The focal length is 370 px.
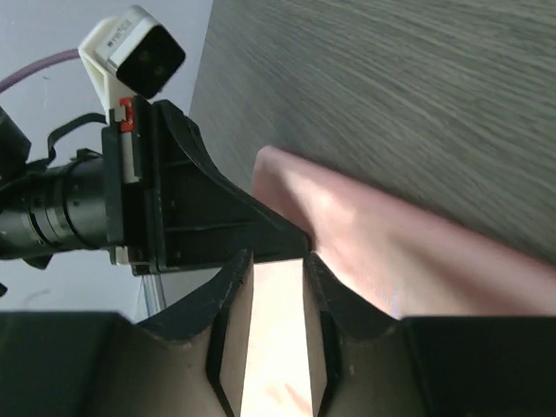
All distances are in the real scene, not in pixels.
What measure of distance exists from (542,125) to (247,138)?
23.4cm

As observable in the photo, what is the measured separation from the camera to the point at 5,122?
0.201 metres

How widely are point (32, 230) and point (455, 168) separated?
22.8 centimetres

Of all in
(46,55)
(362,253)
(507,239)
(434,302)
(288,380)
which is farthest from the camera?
(46,55)

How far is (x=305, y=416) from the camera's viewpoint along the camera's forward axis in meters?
0.211

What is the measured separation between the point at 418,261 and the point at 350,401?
0.103 m

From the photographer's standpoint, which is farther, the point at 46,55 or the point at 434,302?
the point at 46,55

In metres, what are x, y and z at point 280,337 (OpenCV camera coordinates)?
(0.002, 0.085, 0.243)

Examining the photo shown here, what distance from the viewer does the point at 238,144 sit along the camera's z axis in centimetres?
33.5

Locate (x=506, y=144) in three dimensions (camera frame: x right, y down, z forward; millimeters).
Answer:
(77, -22, 123)

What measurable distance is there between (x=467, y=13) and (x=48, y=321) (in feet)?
0.534

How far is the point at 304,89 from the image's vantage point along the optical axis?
0.240 m

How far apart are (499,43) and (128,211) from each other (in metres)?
0.186

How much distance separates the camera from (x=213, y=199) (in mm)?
215

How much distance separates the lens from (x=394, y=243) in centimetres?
16.3

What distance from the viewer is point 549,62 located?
11.3 cm

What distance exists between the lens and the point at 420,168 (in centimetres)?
15.4

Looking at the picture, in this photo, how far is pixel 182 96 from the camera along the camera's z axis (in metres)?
0.520

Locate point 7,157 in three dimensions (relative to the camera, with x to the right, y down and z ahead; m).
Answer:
(-0.148, -0.028, 0.203)

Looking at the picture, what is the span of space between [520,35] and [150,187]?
181 millimetres

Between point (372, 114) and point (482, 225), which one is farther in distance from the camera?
point (372, 114)

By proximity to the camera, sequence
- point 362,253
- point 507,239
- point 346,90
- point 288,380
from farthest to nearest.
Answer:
point 288,380 > point 346,90 > point 362,253 > point 507,239

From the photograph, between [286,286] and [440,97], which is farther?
[286,286]
